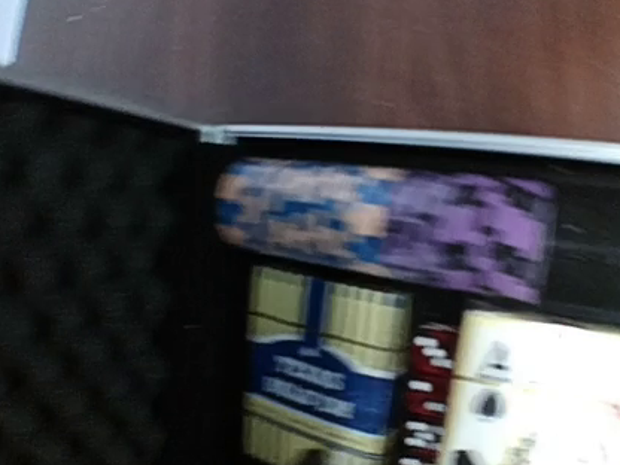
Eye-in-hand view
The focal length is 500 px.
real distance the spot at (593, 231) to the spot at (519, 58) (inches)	3
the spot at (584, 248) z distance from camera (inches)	6
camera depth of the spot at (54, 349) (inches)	6
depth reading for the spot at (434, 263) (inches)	6
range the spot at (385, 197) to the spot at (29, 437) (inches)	6
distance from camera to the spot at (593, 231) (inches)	6
